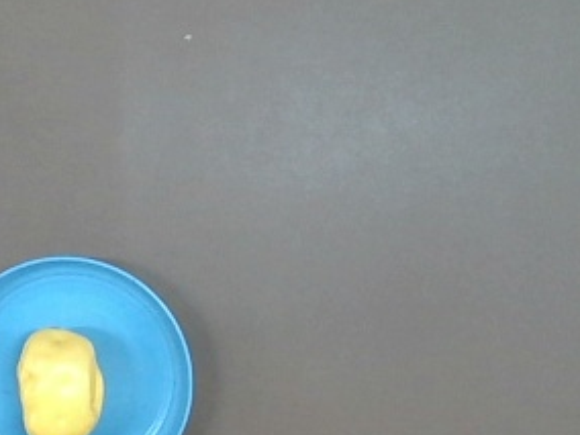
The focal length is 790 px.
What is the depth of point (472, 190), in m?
0.619
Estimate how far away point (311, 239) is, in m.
0.626
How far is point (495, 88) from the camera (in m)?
0.608
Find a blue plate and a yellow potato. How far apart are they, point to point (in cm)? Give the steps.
Blue plate: at (90, 297), depth ~ 62.7 cm
Yellow potato: at (62, 387), depth ~ 58.5 cm
Gap in the image plane ~ 6.9 cm
Depth gap = 62.7 - 58.5 = 4.2 cm
Distance = sqrt(gap in the image plane**2 + depth gap**2) = sqrt(6.9**2 + 4.2**2) = 8.1 cm
